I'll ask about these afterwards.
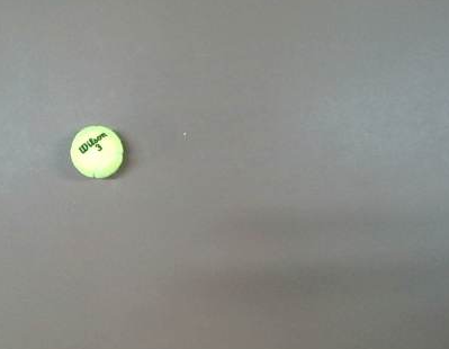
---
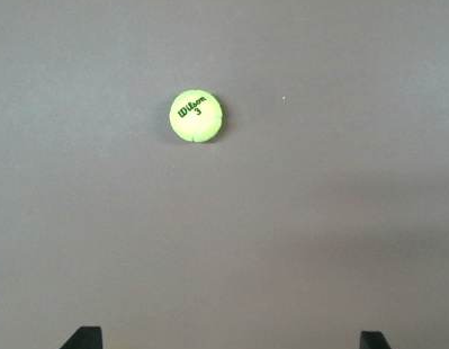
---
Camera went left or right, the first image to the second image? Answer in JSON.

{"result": "left"}

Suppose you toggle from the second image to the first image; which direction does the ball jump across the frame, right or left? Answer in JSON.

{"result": "left"}

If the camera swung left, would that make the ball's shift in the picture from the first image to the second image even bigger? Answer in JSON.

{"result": "yes"}

